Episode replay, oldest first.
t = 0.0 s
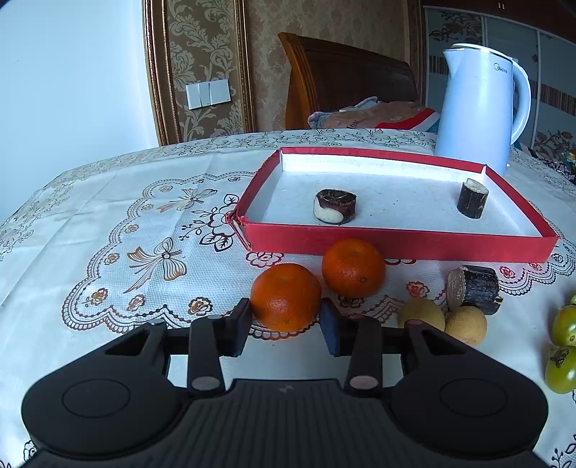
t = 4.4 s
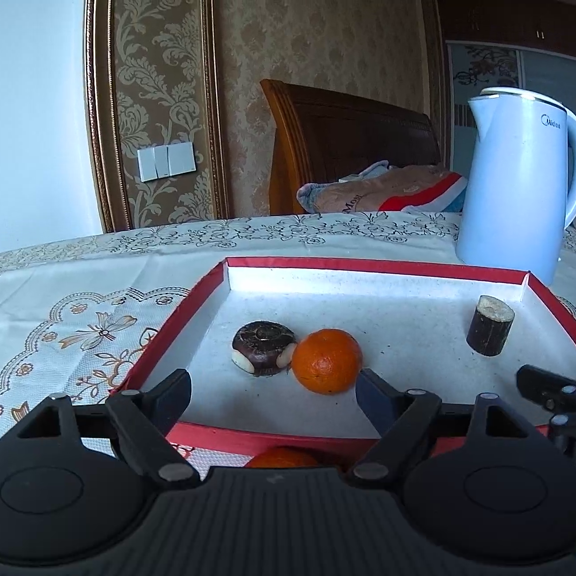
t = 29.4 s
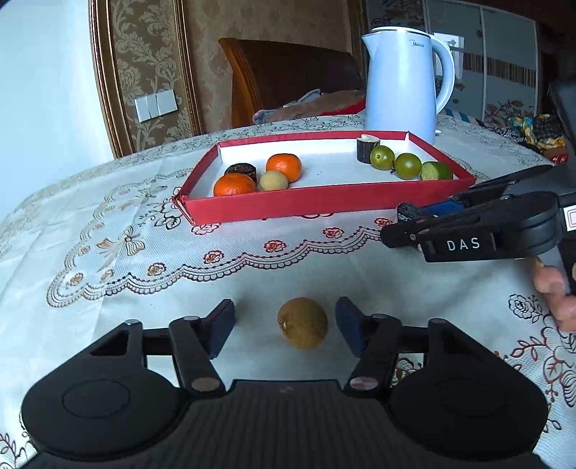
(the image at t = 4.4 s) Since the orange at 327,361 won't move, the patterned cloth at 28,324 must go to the right in the image to meet it.
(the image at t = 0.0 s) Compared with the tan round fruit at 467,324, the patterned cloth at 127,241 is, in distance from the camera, farther.
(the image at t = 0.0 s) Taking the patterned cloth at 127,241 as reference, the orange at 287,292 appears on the right side in the photo.
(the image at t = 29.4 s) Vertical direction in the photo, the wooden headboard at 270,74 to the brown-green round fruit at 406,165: down.
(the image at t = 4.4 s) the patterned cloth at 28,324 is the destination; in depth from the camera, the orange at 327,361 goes farther
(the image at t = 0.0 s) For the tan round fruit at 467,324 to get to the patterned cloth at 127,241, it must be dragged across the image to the left.
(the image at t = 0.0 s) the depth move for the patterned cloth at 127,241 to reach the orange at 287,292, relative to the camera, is closer
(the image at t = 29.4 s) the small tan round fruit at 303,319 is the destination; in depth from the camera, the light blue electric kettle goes closer
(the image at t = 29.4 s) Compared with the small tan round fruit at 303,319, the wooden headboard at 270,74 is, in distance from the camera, farther.
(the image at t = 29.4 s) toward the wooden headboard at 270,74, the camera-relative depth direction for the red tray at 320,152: farther
